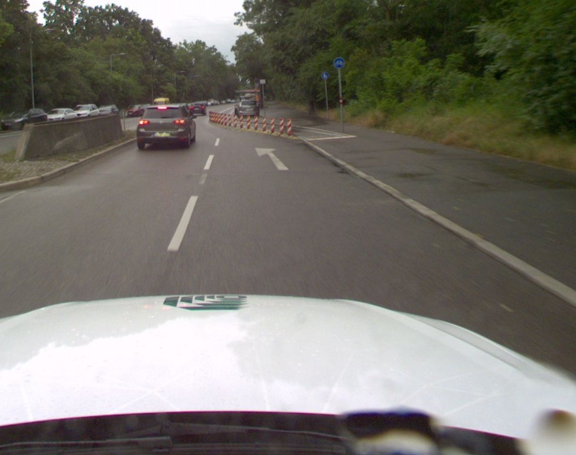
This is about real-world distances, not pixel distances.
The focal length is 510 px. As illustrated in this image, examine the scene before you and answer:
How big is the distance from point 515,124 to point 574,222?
691 centimetres

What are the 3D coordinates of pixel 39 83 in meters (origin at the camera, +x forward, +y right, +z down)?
(40.51, -21.83, -11.98)

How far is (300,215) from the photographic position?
7.12 meters

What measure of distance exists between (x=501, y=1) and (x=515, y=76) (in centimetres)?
171

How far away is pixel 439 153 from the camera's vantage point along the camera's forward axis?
42.5 feet

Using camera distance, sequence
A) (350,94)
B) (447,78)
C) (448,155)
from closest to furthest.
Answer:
(448,155)
(447,78)
(350,94)

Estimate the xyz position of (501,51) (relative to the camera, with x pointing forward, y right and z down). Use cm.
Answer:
(1192, 477, -395)

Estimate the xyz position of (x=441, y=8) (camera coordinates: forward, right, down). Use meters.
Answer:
(33.46, 10.06, -14.22)

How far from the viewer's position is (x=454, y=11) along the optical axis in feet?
101

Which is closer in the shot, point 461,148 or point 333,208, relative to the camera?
point 333,208

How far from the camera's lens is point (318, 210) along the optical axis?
24.5 ft

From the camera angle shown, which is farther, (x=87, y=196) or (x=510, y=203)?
(x=87, y=196)

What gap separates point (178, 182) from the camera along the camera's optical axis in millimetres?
9914

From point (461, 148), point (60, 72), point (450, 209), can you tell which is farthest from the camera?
point (60, 72)

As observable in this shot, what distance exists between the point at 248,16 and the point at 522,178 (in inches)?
2094

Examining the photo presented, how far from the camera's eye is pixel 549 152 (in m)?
10.7

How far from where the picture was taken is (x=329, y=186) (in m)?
9.54

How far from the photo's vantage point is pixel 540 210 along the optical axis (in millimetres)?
7132

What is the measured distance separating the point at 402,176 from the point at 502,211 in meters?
3.06

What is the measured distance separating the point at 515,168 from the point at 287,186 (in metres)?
4.26

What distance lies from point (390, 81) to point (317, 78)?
30.1ft

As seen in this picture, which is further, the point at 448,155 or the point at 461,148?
the point at 461,148

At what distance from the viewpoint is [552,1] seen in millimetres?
10533
